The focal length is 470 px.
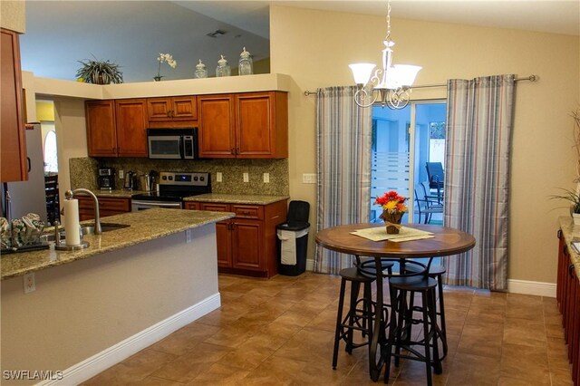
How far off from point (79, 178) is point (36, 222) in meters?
3.75

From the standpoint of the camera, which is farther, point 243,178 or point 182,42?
point 182,42

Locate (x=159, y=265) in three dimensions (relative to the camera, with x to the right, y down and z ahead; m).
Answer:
(-1.01, 0.56, 3.63)

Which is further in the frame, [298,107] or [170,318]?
[298,107]

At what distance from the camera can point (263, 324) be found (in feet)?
12.8

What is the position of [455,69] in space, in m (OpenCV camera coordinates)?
(1.64, -1.22, 4.67)

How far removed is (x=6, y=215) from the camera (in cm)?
483

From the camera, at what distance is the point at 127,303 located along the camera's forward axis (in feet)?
11.0

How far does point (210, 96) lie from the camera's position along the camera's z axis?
5543 millimetres

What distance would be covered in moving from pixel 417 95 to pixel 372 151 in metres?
0.78

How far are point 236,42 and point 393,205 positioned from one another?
5.29 metres

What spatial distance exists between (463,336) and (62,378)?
283cm

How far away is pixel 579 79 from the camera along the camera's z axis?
167 inches

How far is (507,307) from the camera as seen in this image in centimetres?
427

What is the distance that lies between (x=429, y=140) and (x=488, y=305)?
70.9 inches

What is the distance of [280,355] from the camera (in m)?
3.35

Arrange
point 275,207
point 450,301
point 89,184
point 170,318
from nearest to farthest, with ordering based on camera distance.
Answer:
point 170,318, point 450,301, point 275,207, point 89,184

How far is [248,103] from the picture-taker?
5355 mm

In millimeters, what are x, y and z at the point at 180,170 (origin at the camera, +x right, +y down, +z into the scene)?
(-1430, -291, 6180)

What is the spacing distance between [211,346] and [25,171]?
177 cm

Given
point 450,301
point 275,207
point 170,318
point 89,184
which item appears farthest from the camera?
point 89,184

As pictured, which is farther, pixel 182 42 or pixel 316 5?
pixel 182 42

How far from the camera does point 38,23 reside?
5.59 m
